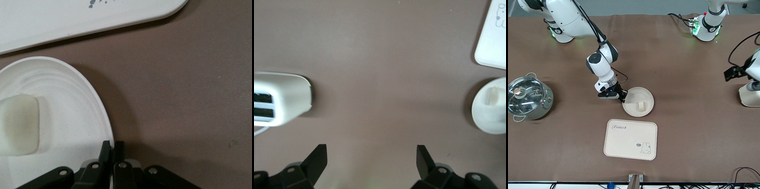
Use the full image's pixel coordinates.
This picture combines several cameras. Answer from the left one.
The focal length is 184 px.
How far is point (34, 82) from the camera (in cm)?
20.3
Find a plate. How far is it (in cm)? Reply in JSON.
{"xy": [67, 107], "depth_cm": 19.0}
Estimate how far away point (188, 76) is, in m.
0.158
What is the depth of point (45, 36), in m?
0.226
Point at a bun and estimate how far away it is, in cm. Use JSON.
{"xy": [12, 124], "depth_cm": 17.2}
